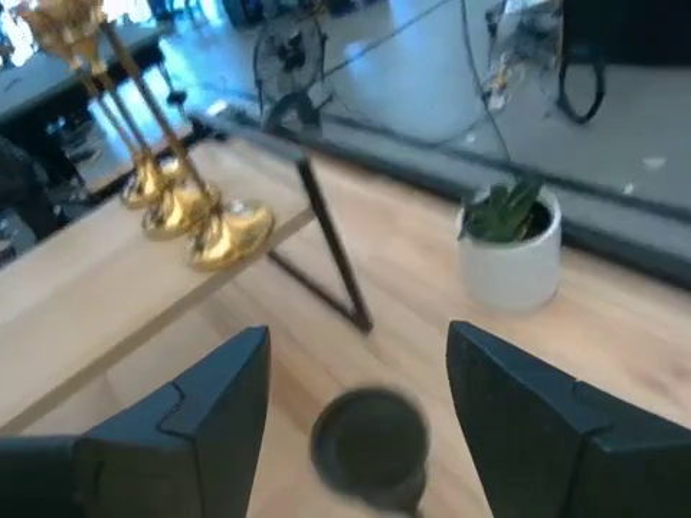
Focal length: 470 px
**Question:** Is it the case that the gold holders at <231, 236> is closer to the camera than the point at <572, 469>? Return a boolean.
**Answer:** false

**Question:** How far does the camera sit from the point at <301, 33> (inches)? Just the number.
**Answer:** 117

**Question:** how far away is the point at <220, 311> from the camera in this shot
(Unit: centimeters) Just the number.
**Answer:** 49

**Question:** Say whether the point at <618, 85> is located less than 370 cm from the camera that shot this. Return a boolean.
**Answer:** true

